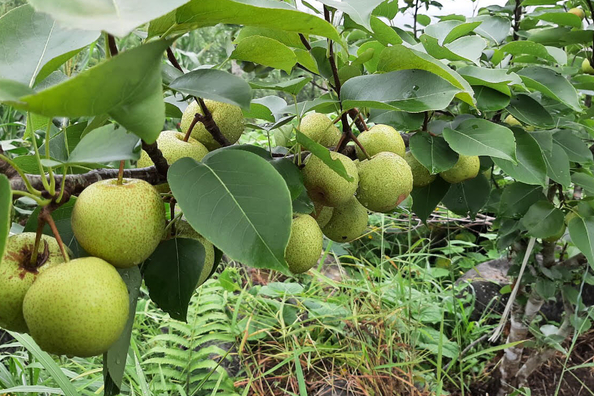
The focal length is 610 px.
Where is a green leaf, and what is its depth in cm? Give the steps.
Pixel: (241, 14)
Endpoints: (151, 22), (335, 28)
Apparent span = √((335 - 151)² + (28 - 22)²) = 184 px
Actual span ≈ 11.7 cm
Distance from the camera = focal length × actual span / apparent span = 610 × 11.7 / 184 = 38.8 cm
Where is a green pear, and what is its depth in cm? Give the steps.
Pixel: (77, 308)
Endpoints: (29, 331), (125, 285)
Apparent span = √((125 - 29)² + (331 - 285)²) = 106 px
Actual span ≈ 6.8 cm
Distance from the camera = focal length × actual span / apparent span = 610 × 6.8 / 106 = 39.1 cm
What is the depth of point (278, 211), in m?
0.41
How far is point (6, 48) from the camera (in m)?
0.46
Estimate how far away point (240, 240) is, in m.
0.41
